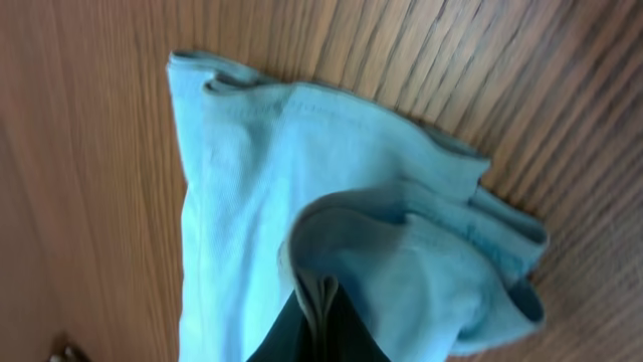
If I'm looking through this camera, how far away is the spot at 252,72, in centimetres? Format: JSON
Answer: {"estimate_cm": 15.0}
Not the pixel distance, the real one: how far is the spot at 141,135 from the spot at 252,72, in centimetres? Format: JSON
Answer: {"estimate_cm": 11.7}
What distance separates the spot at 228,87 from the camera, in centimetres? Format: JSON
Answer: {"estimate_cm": 12.8}
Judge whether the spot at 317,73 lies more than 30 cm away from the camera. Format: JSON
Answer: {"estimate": false}
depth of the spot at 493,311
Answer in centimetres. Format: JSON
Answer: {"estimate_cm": 12.0}
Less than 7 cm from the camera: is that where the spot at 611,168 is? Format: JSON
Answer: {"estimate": false}
